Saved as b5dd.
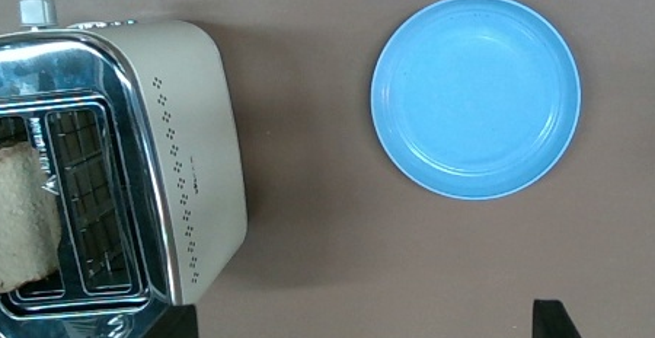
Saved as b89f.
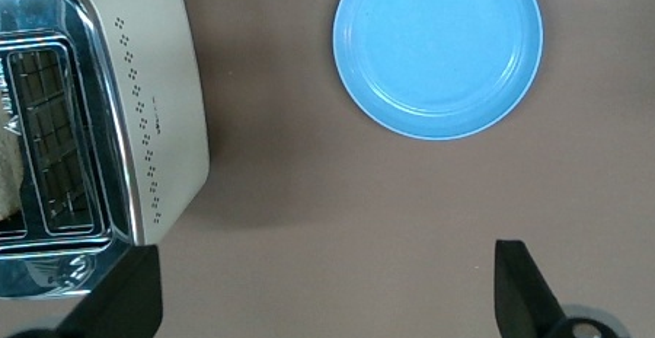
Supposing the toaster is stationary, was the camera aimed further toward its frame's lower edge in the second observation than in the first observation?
yes
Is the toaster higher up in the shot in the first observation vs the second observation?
no
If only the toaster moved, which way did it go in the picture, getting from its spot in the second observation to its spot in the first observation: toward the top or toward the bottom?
toward the bottom
